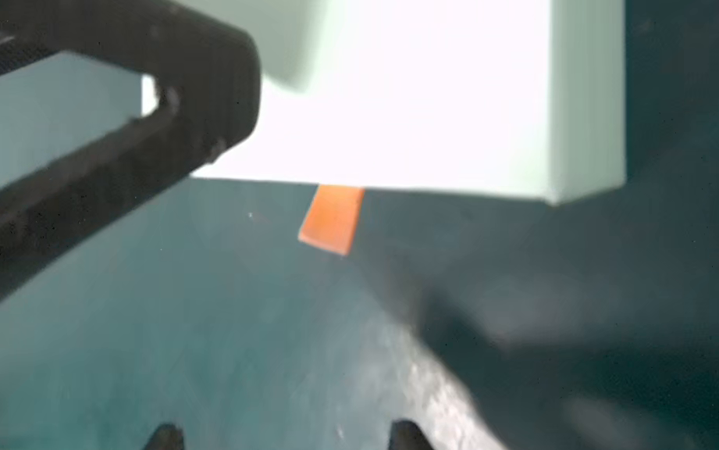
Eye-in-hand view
**Question:** the camera and the spot at (x=707, y=267) less than 5 inches apart?
**Answer:** yes

**Question:** What's the depth to the spot at (x=616, y=442)? Round it. Answer in a sentence.
**Answer:** The camera is separated from the spot at (x=616, y=442) by 4 inches.

**Question:** Which is closer to where the photo was taken from, the spot at (x=403, y=364) or the spot at (x=275, y=76)? Answer in a sentence.
**Answer:** Of the spot at (x=403, y=364) and the spot at (x=275, y=76), the camera is closer to the spot at (x=275, y=76).

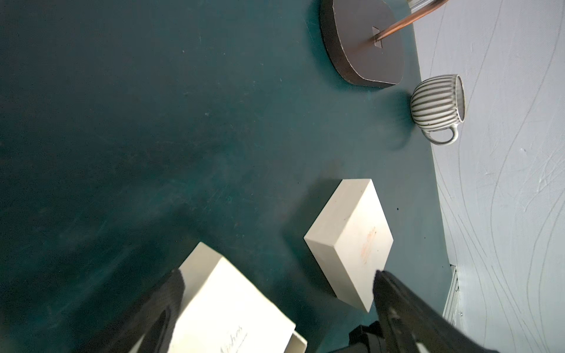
**Question:** the camera and the spot at (x=464, y=171) less than 36 inches apart?
**Answer:** yes

**Question:** What's the depth to the spot at (x=442, y=177)? Round it. Answer in a sentence.
**Answer:** The camera is separated from the spot at (x=442, y=177) by 22 inches.

**Question:** Which is closer to where the photo was taken from, the spot at (x=369, y=31) or the spot at (x=502, y=181)? Answer in a sentence.
**Answer:** Of the spot at (x=369, y=31) and the spot at (x=502, y=181), the camera is closer to the spot at (x=369, y=31).

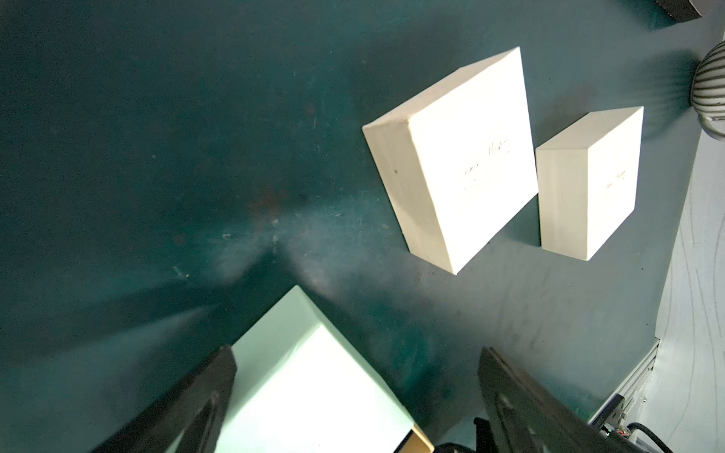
**Question:** the camera and the spot at (x=457, y=136) less than 10 inches apart?
**Answer:** yes

**Question:** What's the depth to the spot at (x=194, y=93)? Round it. Answer in a sentence.
**Answer:** The camera is separated from the spot at (x=194, y=93) by 4 inches.

**Question:** Which is closer to where the photo was taken from, the spot at (x=391, y=291) or the spot at (x=201, y=83)? Answer in a sentence.
**Answer:** Of the spot at (x=391, y=291) and the spot at (x=201, y=83), the camera is closer to the spot at (x=201, y=83).

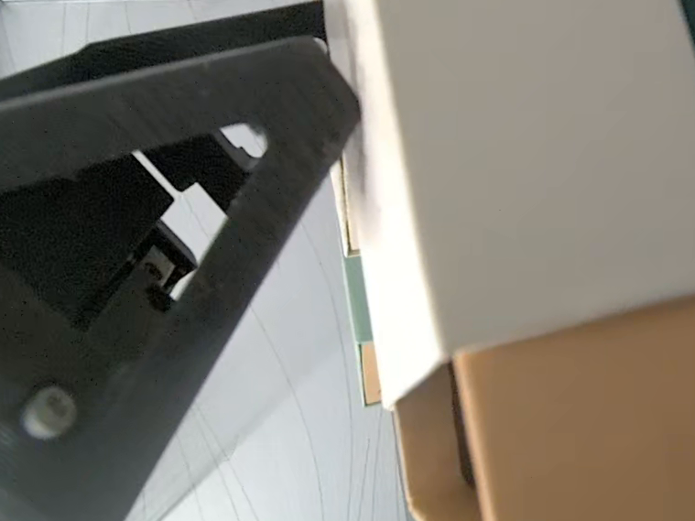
**Question:** the camera and the spot at (x=286, y=227) less than 9 inches apart?
**Answer:** yes

**Question:** What's the depth to the spot at (x=190, y=475)? Round it. Answer in a sentence.
**Answer:** The camera is separated from the spot at (x=190, y=475) by 36 inches.

**Question:** Which is closer to where the photo was taken from, the spot at (x=662, y=366) or the spot at (x=230, y=290)? Answer in a sentence.
**Answer:** Of the spot at (x=662, y=366) and the spot at (x=230, y=290), the camera is closer to the spot at (x=662, y=366).

